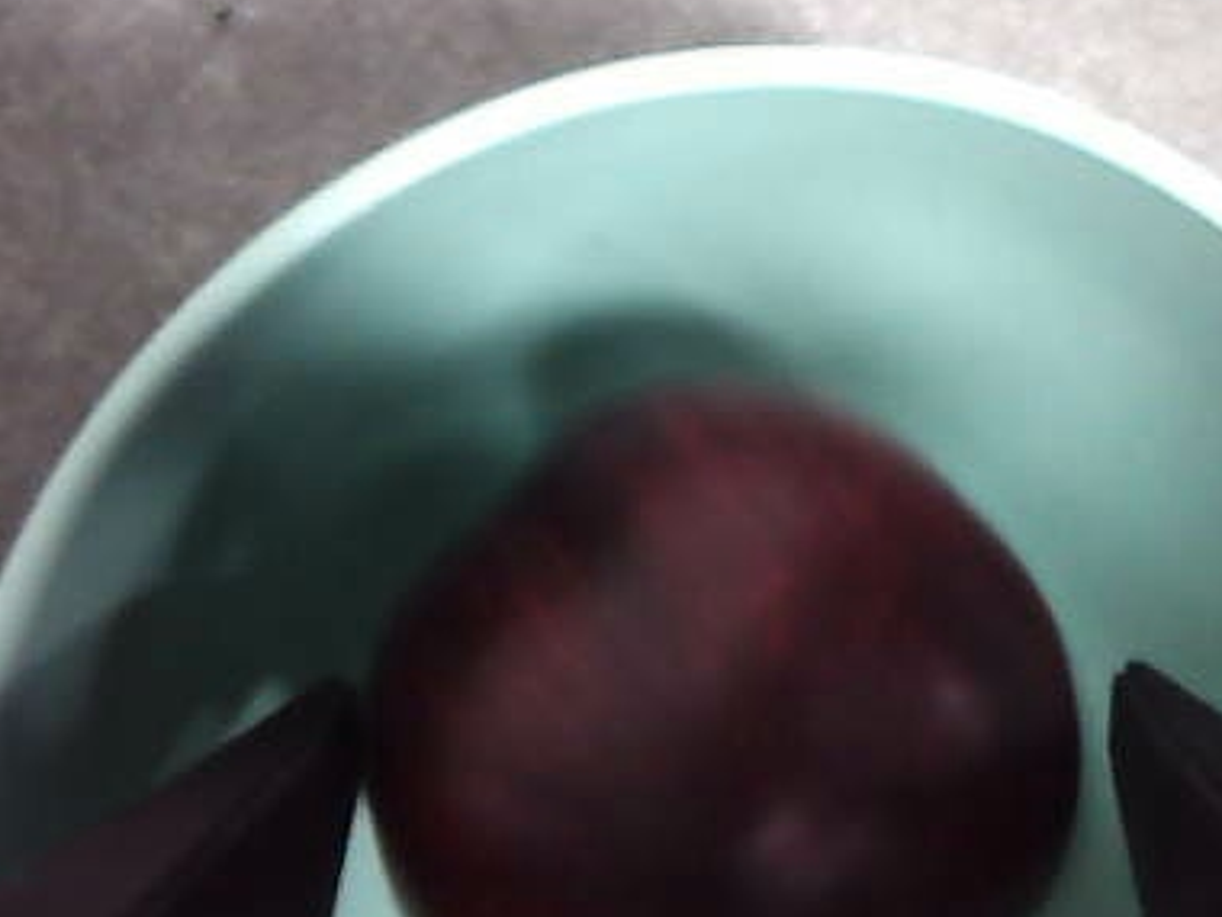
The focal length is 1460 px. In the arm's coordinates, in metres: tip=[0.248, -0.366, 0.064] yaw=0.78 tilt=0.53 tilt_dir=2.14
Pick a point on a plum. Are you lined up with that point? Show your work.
Plum: at (738, 764)
Where the gripper would land: (753, 713)
Gap right in the image: about -0.004 m
Gap up in the image: about -0.001 m
Image right, in the arm's axes = (cos(yaw), sin(yaw)) = (cos(0.78), sin(0.78)) = (0.711, 0.703)
Image up, in the arm's axes = (-sin(yaw), cos(yaw)) = (-0.703, 0.711)
Move = gap right * image right + gap up * image up = -0.004 * (0.711, 0.703) + (-0.001) * (-0.703, 0.711) = (-0.002, -0.004) m
New position = tip + move = (0.248, -0.366) + (-0.002, -0.004) = (0.246, -0.370) m
Length of the move = sqrt((-0.002)^2 + (-0.004)^2) = 0.004 m
Lined up (within 0.02 m)? 0.004 < 0.02, so yes
